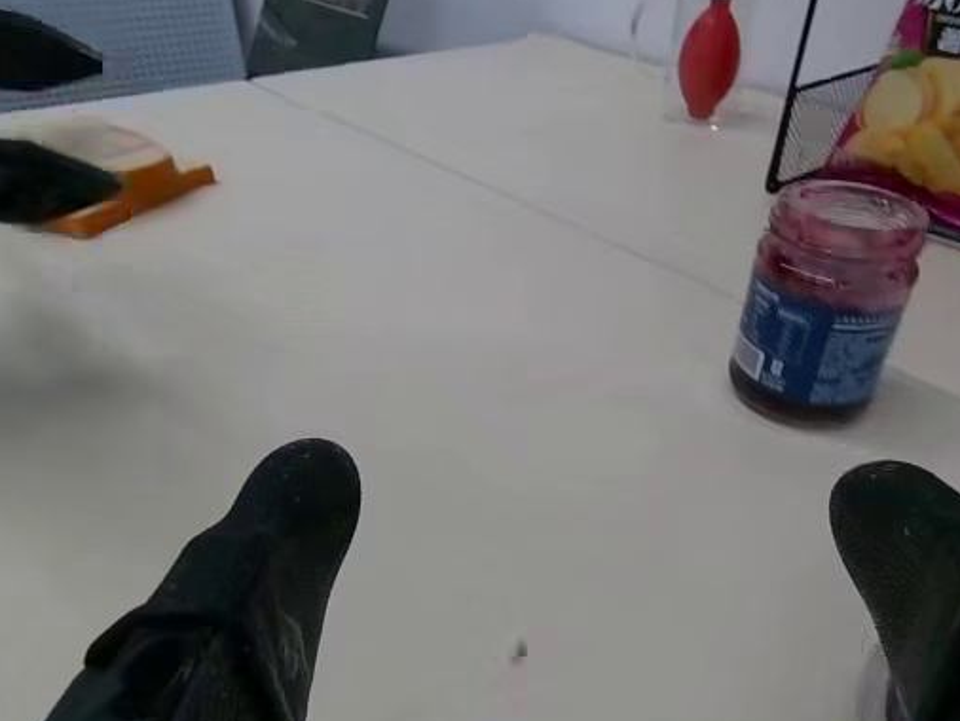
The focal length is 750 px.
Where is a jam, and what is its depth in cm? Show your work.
Position in the image: (828, 295)
Endpoints: (798, 418), (856, 184)
Size in pixels = √((856 − 798)² + (418 − 184)²) = 241 px
Actual size ≈ 8.9 cm
Distance from the camera = focal length × actual size / size in pixels = 750 × 8.9 / 241 = 27.7 cm
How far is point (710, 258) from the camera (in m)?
0.41
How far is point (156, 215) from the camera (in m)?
0.44
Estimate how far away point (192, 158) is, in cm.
52.2
